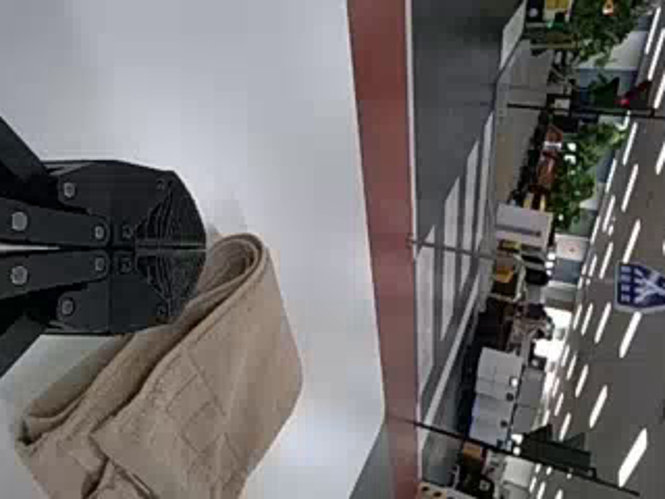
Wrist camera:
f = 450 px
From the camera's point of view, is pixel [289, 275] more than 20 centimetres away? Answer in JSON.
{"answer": true}
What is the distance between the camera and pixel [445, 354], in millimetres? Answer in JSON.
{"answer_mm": 6361}
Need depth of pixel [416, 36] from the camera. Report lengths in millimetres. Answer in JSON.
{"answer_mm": 3100}
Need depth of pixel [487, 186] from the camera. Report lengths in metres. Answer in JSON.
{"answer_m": 6.816}
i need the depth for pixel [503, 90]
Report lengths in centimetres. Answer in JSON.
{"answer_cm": 620.6}
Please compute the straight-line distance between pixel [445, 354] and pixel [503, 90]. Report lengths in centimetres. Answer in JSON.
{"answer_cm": 383.7}
